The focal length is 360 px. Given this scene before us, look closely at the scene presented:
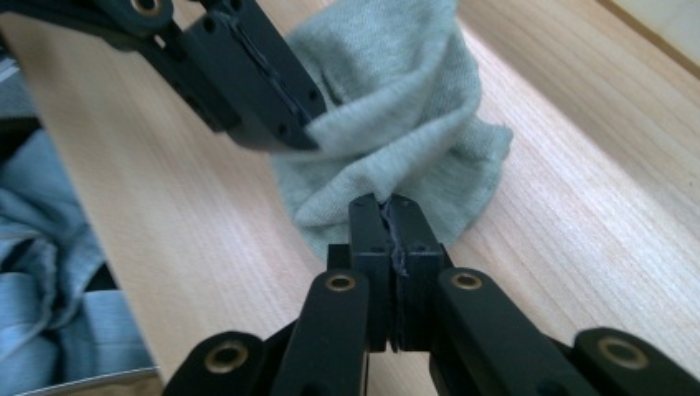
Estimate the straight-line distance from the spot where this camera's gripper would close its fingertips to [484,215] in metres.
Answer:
0.04

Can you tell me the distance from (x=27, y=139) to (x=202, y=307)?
0.21 m

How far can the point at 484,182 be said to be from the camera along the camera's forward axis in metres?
0.10

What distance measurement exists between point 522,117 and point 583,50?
37 millimetres

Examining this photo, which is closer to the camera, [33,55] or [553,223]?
[553,223]

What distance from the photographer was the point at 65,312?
0.18 meters

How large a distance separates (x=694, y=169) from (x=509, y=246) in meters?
0.07

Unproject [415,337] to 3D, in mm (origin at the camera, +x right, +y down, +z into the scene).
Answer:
(12, 25, 63)

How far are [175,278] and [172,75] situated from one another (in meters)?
0.09

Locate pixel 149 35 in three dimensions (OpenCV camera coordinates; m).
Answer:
(-0.038, -0.031, 0.068)

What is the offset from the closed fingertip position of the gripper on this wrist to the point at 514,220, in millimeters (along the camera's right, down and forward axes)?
(49, -1, 12)

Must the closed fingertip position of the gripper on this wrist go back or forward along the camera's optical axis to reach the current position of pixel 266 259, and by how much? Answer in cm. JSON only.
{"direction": "forward", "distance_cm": 2.2}

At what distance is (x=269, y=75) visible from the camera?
0.08m

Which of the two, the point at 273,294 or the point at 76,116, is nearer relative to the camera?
the point at 273,294

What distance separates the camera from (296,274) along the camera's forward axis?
131mm

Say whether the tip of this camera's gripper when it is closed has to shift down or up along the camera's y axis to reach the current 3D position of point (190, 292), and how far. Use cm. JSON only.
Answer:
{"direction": "down", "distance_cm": 2.8}

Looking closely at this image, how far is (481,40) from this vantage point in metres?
0.14

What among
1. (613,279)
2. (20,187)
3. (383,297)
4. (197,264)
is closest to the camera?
(383,297)

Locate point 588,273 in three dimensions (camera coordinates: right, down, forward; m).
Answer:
(0.079, 0.024, 0.117)

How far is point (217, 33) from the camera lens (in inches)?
2.92

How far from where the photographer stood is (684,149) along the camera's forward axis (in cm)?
12.2

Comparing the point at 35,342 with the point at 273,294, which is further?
the point at 35,342

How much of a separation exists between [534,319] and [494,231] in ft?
0.10

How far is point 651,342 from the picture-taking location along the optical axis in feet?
0.36

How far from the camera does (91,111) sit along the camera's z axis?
16.4cm

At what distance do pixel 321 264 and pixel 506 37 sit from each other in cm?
11.5

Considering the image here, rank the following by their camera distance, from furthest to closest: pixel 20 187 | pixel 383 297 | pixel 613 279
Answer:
pixel 20 187, pixel 613 279, pixel 383 297
